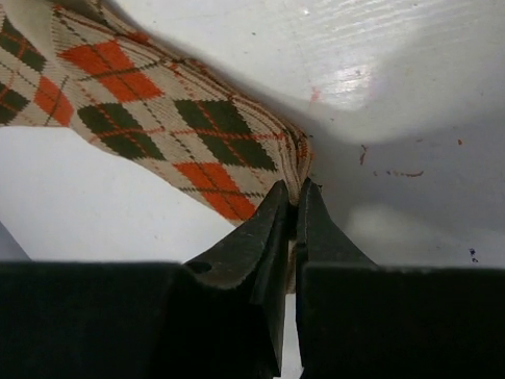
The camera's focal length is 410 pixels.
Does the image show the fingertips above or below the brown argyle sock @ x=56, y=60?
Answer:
Below.
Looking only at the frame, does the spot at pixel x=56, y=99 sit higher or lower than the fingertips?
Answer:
Higher.
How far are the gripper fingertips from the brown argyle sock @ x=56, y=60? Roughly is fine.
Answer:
About 137 millimeters.
